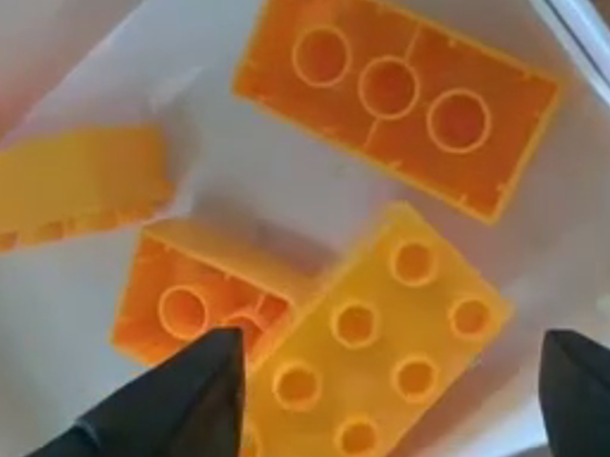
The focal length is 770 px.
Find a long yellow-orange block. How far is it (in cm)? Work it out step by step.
Pixel: (77, 182)
Endpoints: (16, 145), (38, 241)
Size in the image = √((38 − 16)² + (241 − 145)²) = 98 px
Actual size ≈ 2.3 cm
Depth = focal length × actual size / size in the image = 770 × 2.3 / 98 = 18.1 cm
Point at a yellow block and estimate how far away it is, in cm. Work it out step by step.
Pixel: (401, 320)
Endpoints: (293, 321), (412, 428)
Size in the image = √((412 − 293)² + (428 − 321)²) = 160 px
Actual size ≈ 3.2 cm
Depth = focal length × actual size / size in the image = 770 × 3.2 / 160 = 15.4 cm
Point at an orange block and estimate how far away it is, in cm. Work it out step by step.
Pixel: (363, 72)
Endpoints: (259, 19), (529, 155)
Size in the image = √((529 − 259)² + (155 − 19)²) = 302 px
Actual size ≈ 6.3 cm
Depth = focal length × actual size / size in the image = 770 × 6.3 / 302 = 16.1 cm
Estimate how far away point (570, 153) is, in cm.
17.2
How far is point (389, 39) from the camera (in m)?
0.158
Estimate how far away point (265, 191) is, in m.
0.195
